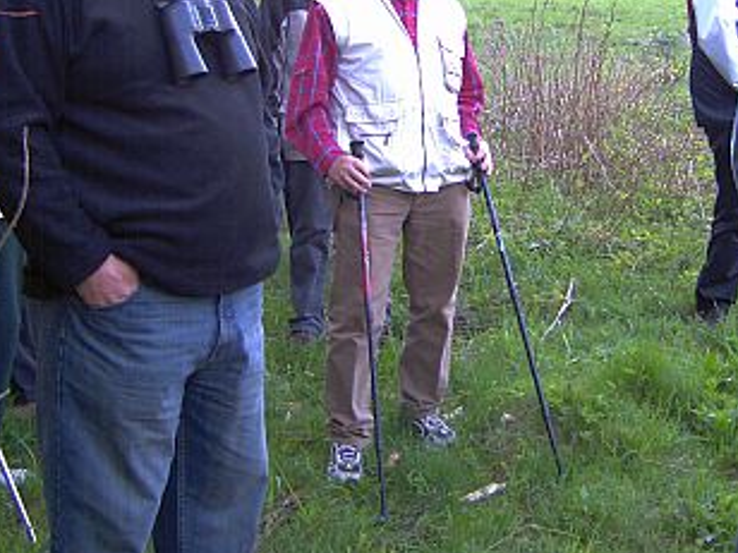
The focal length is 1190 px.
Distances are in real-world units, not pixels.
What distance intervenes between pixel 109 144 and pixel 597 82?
6.88 m

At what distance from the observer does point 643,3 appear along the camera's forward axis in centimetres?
2830

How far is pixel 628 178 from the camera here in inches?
352

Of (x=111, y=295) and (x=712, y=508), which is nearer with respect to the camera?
(x=111, y=295)

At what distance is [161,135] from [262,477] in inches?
38.7

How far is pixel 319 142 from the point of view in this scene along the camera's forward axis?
4562 millimetres

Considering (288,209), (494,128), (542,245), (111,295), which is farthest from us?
(494,128)

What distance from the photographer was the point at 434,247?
4818mm

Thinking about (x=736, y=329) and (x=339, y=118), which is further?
(x=736, y=329)

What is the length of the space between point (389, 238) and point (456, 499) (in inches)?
40.9

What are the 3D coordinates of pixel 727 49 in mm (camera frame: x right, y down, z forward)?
(1798, -1139, 5773)

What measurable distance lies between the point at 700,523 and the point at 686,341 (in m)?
1.84

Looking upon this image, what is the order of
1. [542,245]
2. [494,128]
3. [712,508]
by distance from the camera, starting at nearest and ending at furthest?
[712,508] → [542,245] → [494,128]

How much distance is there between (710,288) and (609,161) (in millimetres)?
2933

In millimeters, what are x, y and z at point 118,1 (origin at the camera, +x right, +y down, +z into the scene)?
(-556, -613, 2640)

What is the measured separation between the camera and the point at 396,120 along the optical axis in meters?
4.58

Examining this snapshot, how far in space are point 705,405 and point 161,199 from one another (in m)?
3.15

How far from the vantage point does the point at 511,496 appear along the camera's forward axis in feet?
14.8

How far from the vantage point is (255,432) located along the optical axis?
10.2 ft

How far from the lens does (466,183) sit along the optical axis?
4.82 metres

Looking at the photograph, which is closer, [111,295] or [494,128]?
[111,295]

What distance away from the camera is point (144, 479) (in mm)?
2820

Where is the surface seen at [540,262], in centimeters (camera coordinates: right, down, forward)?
(109, -9, 747)
